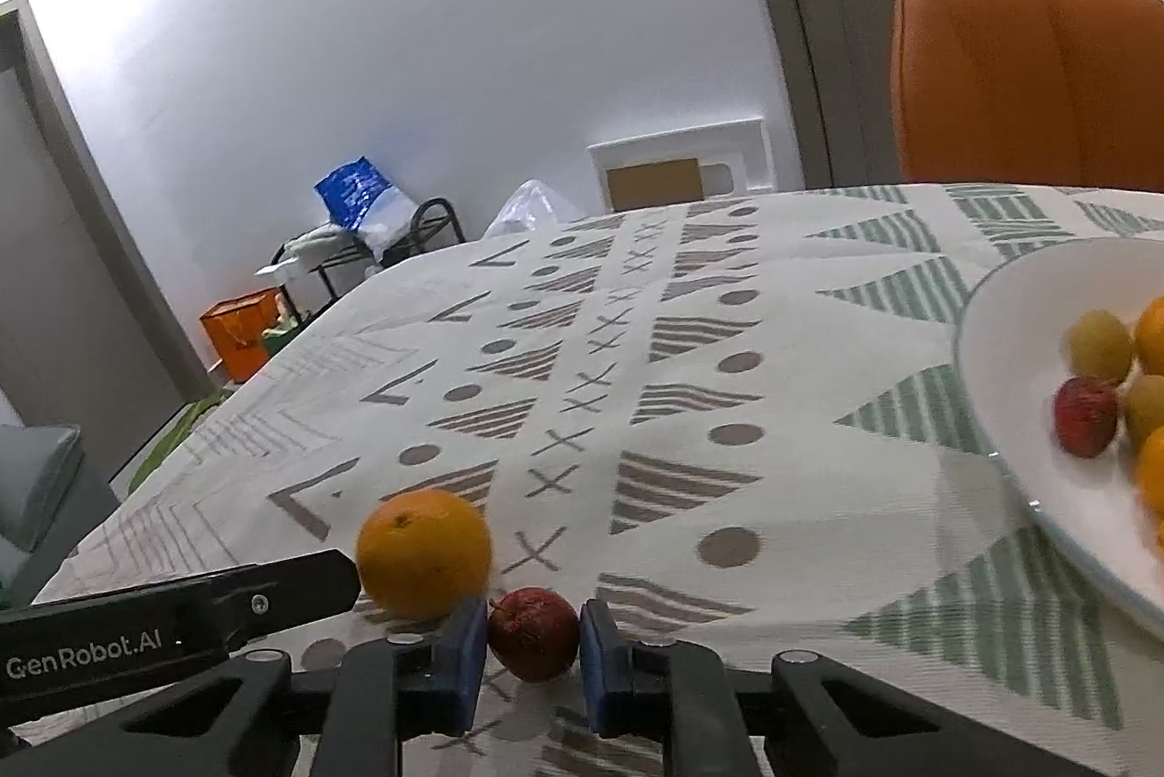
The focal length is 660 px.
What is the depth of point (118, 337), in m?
2.251
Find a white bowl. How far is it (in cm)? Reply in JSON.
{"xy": [991, 402], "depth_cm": 14.9}
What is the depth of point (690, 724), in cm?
7.3
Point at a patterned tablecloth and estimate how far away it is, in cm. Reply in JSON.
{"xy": [695, 367], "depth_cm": 25.9}
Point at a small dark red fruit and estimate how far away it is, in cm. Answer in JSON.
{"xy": [531, 631], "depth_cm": 12.6}
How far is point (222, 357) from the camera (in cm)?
246.2
